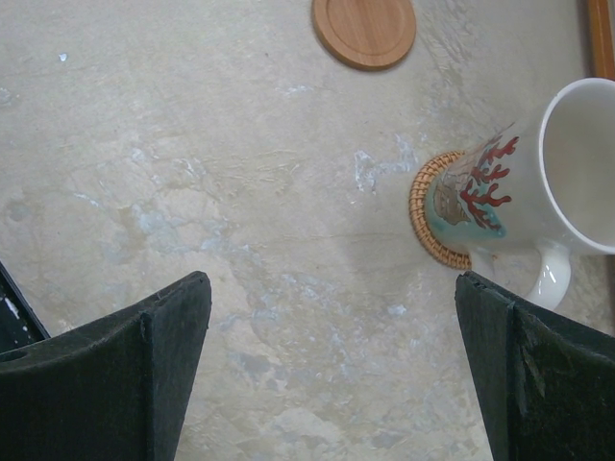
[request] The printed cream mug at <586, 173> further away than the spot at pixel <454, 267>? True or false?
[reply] False.
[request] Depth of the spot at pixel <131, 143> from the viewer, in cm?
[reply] Roughly 29.8 centimeters.
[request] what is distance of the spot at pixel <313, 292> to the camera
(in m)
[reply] Roughly 0.310 meters.
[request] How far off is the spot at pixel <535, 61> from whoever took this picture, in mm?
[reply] Roughly 381 millimeters.
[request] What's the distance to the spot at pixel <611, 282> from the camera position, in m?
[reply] Roughly 0.366 meters.
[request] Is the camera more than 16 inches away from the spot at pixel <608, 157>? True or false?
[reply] False.
